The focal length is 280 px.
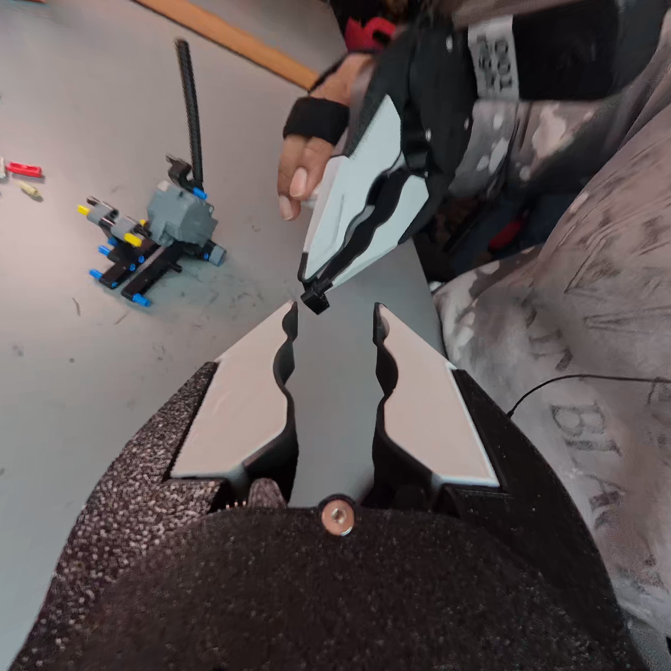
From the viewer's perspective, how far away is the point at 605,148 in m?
0.264

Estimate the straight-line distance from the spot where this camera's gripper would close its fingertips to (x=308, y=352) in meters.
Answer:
0.076

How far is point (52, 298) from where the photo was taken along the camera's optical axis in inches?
6.57

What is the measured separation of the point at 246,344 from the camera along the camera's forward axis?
0.340 feet

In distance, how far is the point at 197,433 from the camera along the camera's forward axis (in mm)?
71

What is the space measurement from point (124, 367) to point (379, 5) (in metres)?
4.677

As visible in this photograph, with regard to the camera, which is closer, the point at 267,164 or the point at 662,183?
the point at 662,183

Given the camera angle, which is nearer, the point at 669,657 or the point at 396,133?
the point at 396,133

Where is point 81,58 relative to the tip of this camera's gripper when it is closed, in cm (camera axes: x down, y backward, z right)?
(-29.7, -16.3, -28.5)

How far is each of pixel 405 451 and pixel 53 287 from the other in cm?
22.2

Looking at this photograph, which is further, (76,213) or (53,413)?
(76,213)

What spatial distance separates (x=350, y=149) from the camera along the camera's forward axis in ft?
0.459

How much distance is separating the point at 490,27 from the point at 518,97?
0.120 feet

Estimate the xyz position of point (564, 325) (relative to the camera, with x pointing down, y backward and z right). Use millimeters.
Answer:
(-7, -208, 169)

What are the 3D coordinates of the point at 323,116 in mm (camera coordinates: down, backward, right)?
(-120, -155, -6)

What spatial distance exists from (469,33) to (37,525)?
12.42 inches

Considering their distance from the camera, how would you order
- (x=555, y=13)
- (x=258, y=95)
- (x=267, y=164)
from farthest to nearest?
(x=258, y=95) > (x=267, y=164) > (x=555, y=13)

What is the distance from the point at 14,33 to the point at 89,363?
405mm

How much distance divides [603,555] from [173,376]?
280mm

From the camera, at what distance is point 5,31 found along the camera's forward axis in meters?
0.287

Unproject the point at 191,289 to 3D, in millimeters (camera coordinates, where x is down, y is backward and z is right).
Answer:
(-34, -209, -107)

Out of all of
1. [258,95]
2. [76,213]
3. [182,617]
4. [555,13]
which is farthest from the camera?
[258,95]

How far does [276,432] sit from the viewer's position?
0.072 metres

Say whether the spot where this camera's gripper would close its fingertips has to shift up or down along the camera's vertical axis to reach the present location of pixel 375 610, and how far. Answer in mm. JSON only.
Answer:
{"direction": "down", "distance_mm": 55}

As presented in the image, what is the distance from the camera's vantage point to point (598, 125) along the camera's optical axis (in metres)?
0.257

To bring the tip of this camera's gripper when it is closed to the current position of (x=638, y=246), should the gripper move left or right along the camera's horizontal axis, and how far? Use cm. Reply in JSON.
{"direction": "right", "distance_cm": 19.8}

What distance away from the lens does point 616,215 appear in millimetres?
202
